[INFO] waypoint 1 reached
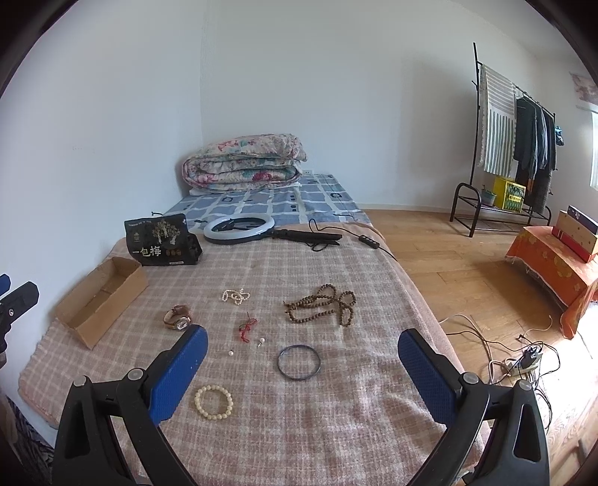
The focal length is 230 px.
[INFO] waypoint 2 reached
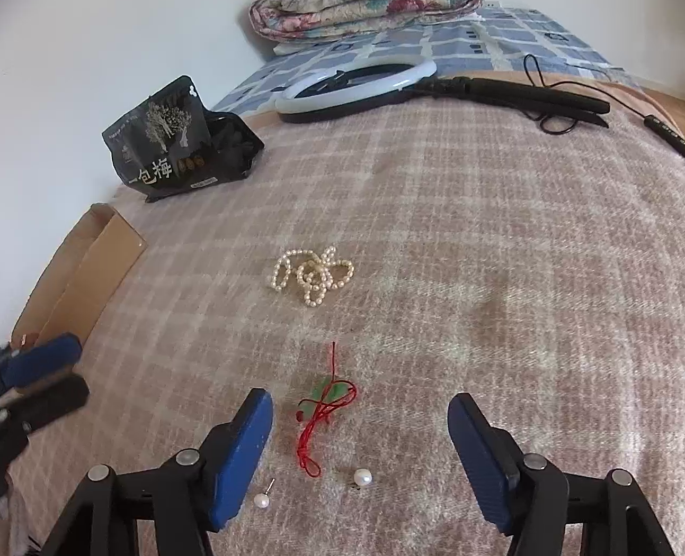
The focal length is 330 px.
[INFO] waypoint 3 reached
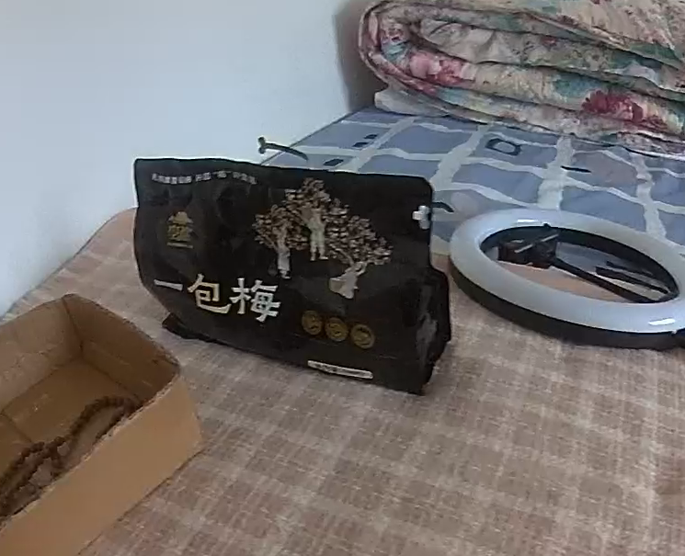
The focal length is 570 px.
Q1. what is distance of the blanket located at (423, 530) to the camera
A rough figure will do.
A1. 11 inches

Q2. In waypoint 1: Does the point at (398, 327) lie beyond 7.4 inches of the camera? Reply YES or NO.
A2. YES

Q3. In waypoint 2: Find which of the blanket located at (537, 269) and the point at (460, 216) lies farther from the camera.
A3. the point at (460, 216)

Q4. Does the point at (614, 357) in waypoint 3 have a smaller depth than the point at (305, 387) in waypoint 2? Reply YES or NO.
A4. NO

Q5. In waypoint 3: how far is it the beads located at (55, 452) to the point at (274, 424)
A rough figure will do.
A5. 6 inches

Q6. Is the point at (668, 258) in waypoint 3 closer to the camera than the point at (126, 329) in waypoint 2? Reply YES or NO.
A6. NO

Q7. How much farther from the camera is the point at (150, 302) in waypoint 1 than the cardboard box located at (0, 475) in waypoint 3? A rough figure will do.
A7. 4 inches

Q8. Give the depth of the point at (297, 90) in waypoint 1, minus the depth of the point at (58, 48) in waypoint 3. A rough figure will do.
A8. 33 inches

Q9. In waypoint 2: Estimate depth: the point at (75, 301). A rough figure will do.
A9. 11 inches

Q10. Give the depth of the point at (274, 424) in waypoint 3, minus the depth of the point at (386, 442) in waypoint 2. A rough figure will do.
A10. 8 inches

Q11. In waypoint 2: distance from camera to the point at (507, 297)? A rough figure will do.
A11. 7 inches

